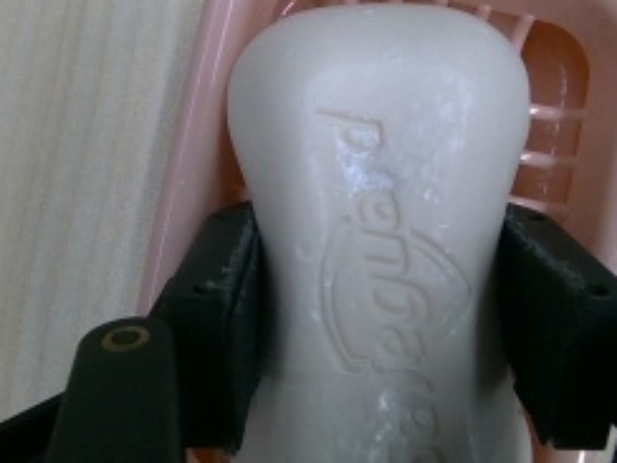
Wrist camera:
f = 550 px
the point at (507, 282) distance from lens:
8.3 centimetres
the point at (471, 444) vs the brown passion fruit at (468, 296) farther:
not in this picture
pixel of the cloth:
not in the image
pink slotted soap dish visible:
yep
